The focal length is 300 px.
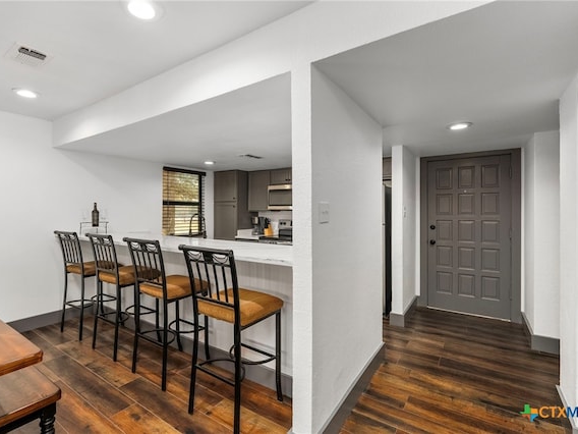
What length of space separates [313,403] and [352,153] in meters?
1.56

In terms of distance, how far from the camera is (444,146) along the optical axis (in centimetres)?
357

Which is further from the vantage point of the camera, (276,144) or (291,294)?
(276,144)

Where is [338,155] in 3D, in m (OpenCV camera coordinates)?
(0.31, -0.38, 1.88)

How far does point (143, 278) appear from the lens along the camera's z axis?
2.51 meters

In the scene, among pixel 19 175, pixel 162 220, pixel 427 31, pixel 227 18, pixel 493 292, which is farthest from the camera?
pixel 162 220

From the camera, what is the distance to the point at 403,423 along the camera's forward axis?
1905mm

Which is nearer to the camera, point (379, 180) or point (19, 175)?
point (379, 180)

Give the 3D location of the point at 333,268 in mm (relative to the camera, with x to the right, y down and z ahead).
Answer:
(268, 313, 1833)

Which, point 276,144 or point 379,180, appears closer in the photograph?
point 379,180

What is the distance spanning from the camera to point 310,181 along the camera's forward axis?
158 cm

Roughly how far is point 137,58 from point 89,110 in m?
1.29

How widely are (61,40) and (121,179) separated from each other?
2.54 m

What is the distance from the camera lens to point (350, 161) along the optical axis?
207cm

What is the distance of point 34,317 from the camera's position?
331cm

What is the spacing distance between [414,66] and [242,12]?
3.16ft

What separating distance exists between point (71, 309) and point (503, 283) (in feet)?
17.4

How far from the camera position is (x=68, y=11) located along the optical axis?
156cm

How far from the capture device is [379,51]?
1468 millimetres

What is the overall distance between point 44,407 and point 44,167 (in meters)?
3.15

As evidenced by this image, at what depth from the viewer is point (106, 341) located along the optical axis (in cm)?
299

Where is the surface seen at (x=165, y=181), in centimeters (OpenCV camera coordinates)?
(-200, -57, 480)

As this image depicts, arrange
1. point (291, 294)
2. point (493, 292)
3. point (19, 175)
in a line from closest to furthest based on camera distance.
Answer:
point (291, 294), point (19, 175), point (493, 292)
